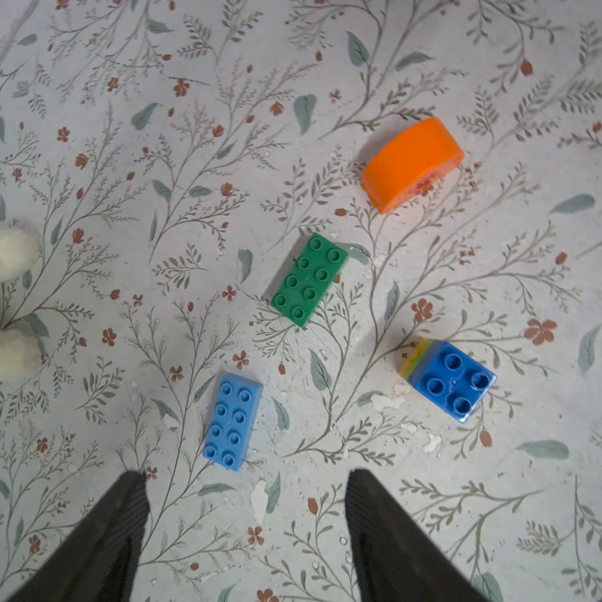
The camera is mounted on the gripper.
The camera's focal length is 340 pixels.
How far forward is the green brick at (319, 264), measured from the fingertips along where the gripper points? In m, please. 0.176m
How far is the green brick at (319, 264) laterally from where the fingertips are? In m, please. Right by 0.049m
